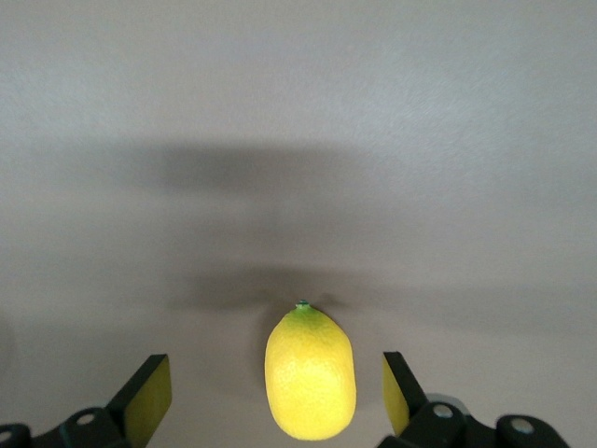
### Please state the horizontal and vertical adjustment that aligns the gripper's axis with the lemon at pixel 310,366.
right 17 millimetres, down 30 millimetres

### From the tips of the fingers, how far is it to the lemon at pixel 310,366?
58 millimetres

